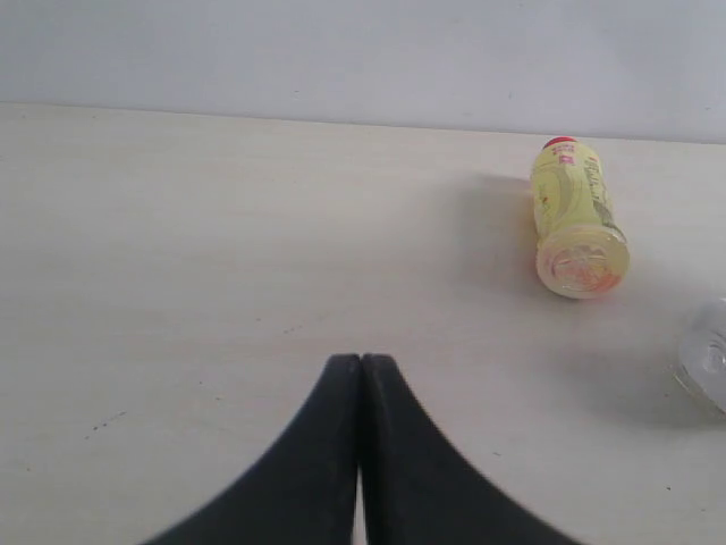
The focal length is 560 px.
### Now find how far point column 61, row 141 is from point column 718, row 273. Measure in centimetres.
60.6 centimetres.

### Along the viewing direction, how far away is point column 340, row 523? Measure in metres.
0.062 metres.

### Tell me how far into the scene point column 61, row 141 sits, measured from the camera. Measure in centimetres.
55.5 centimetres.

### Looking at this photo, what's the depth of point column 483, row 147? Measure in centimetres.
62.2 centimetres.

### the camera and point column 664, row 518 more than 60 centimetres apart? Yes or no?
No.

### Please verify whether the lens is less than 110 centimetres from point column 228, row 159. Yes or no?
Yes.

